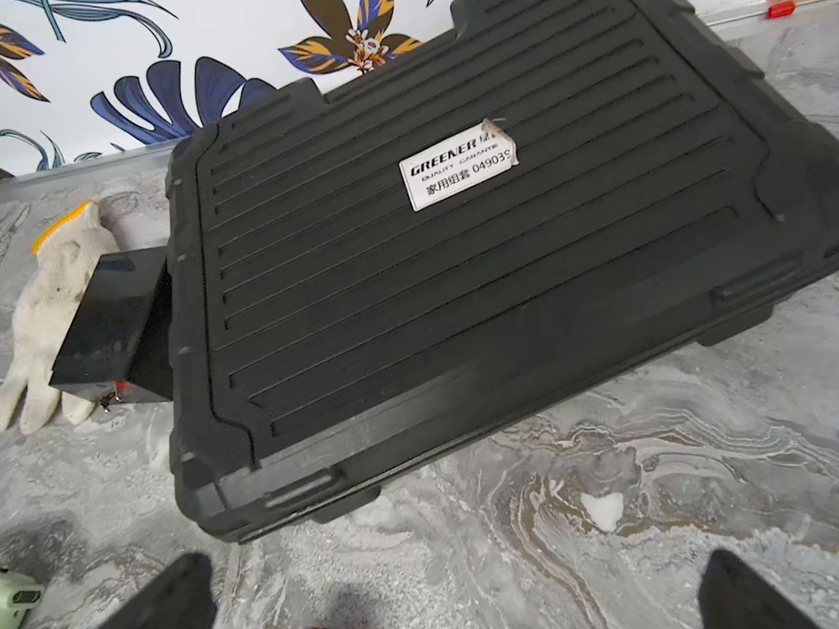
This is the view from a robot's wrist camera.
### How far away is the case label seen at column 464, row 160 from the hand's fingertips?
23.0 cm

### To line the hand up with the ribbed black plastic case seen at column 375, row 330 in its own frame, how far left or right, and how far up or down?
Left: 4.5 cm; down: 3.9 cm

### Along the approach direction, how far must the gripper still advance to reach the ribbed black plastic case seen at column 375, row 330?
15.7 cm

